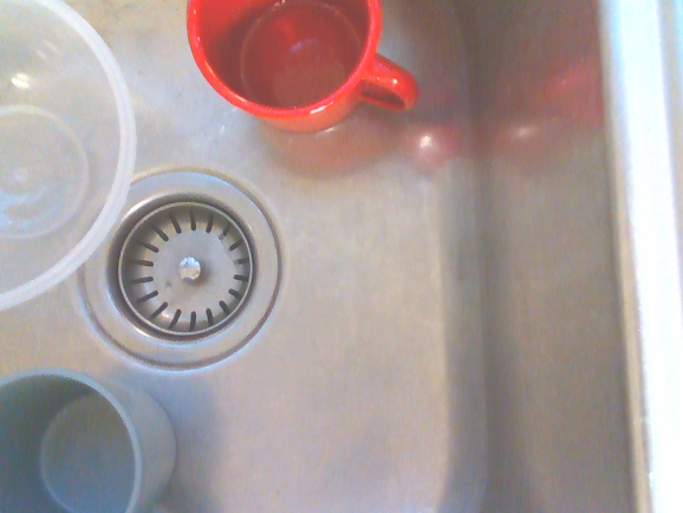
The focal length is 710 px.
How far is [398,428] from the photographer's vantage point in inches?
14.35

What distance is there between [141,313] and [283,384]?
8.2cm

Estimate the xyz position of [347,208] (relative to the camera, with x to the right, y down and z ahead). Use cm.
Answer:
(0.3, -2.5, 37.1)

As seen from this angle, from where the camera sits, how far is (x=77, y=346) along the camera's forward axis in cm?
36.9

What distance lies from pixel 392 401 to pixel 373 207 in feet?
0.326

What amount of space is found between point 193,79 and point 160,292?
0.113m

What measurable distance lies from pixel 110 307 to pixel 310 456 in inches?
5.01

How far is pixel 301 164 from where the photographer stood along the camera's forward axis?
37.2 centimetres

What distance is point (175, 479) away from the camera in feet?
1.194

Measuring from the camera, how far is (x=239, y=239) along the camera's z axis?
0.372m

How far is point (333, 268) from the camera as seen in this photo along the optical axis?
14.52 inches

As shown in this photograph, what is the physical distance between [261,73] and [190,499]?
0.724ft

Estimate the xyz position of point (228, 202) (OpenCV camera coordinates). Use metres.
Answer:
(-0.059, -0.028, 0.371)

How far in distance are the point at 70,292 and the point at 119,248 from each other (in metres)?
0.033

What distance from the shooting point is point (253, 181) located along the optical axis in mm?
372

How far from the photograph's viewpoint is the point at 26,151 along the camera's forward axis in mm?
376

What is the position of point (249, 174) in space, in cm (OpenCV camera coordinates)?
(-4.8, -4.3, 37.3)

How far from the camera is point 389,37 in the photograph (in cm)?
37.4
